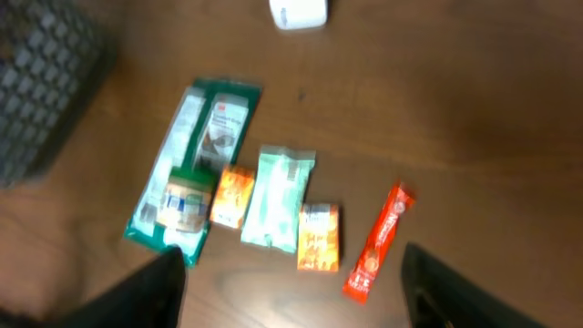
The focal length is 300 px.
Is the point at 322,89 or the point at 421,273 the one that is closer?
the point at 421,273

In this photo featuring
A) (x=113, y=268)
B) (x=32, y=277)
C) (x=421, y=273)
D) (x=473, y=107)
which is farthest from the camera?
(x=32, y=277)

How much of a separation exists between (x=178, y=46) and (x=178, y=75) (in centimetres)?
6.5

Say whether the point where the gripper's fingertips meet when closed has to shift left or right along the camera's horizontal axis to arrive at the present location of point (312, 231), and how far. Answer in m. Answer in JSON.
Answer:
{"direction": "right", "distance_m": 0.032}

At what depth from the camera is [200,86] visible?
1.713 ft

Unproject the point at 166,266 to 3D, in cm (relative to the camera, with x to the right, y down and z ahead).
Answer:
(-3.3, 2.8, 8.0)

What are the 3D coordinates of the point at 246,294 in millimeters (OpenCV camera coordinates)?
(-60, 187, 416)

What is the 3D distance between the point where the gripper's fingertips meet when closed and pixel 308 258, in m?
0.30

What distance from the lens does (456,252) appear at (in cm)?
36.4

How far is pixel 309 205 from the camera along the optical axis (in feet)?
1.33

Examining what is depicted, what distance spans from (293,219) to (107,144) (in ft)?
1.28

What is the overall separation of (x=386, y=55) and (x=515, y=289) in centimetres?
35.1

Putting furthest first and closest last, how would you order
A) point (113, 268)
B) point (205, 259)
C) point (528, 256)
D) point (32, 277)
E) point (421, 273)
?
point (32, 277)
point (113, 268)
point (205, 259)
point (528, 256)
point (421, 273)

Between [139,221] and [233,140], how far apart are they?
200mm

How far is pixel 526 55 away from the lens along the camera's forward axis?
402 millimetres

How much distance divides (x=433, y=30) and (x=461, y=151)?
0.634ft

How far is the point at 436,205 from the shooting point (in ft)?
1.26

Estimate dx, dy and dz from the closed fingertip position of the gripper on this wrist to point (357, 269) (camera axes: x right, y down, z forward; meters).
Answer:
(0.088, 0.102, 0.284)

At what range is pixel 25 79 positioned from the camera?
45.8 cm

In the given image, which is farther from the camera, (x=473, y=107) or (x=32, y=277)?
(x=32, y=277)

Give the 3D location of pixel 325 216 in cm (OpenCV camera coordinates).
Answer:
(4.8, 7.0, 38.8)

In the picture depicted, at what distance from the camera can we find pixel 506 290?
342mm

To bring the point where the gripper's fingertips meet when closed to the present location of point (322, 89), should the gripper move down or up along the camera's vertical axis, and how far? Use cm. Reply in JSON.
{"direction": "up", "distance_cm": 15.0}

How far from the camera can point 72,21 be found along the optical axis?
0.49 meters

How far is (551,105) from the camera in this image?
0.38 metres

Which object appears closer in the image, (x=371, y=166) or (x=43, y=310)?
(x=371, y=166)

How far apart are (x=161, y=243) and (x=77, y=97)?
0.33m
